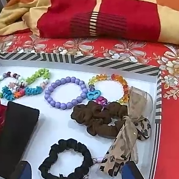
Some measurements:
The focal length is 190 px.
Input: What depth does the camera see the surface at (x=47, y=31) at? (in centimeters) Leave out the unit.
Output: 41.2
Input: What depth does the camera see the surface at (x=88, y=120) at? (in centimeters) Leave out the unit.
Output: 24.5
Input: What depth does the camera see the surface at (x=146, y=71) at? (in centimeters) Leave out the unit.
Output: 29.7
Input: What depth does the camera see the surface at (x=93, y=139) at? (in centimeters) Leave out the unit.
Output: 24.9
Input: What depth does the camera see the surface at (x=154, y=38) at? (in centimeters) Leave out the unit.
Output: 37.3
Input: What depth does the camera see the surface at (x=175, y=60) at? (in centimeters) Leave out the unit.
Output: 34.7
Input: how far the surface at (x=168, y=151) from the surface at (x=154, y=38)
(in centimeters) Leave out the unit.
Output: 24.2
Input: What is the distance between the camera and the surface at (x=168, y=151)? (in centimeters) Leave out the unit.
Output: 23.0
